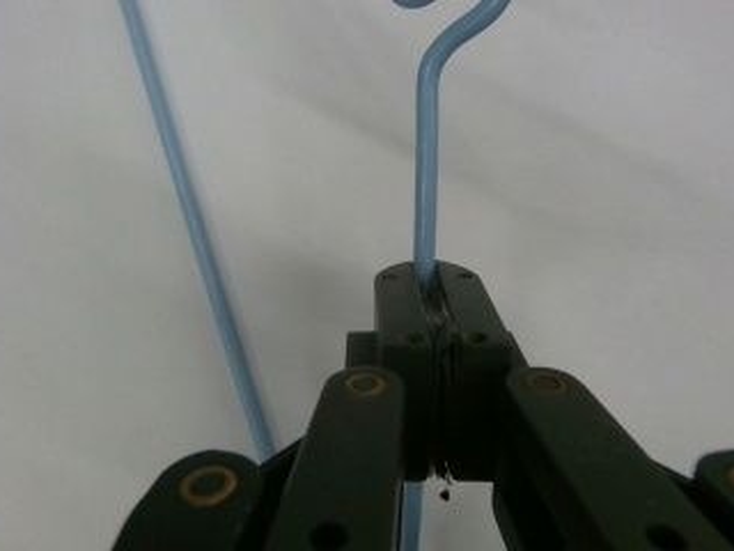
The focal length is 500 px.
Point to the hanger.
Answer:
(423, 173)

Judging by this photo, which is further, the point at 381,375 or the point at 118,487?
the point at 118,487

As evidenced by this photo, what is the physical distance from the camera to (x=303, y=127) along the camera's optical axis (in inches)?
5.97

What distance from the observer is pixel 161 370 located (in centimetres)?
16.0

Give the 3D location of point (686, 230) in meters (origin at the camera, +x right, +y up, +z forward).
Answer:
(0.095, 0.013, 0.144)

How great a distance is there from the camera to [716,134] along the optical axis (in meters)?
0.14

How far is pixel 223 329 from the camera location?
0.516 ft

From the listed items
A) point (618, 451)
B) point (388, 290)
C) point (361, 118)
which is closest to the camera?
point (618, 451)

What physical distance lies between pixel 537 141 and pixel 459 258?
42mm

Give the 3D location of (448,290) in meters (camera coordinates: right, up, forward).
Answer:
(0.017, -0.003, 0.101)

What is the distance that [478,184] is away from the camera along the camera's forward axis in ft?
0.49

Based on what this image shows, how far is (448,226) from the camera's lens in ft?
0.49

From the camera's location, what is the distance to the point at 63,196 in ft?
0.52

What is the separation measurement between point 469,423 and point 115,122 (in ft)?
0.46

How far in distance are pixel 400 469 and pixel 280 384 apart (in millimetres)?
101

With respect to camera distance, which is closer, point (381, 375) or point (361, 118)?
point (381, 375)

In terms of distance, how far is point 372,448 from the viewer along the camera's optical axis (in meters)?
0.06
